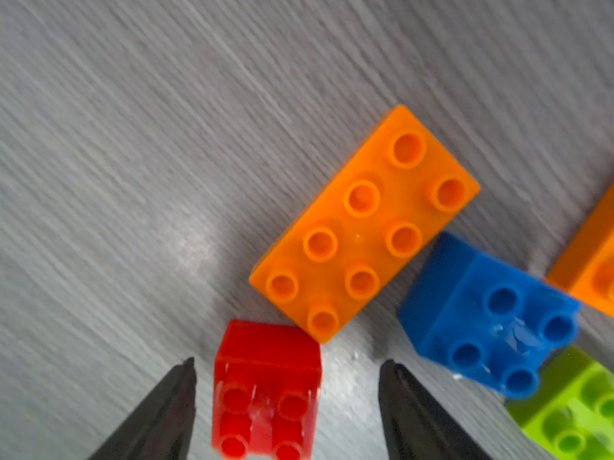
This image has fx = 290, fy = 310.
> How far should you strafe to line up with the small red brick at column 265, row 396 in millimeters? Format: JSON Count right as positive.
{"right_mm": -5}
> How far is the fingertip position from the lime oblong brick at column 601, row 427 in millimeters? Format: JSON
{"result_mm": 101}
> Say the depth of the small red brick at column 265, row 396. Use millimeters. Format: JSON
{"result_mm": 84}
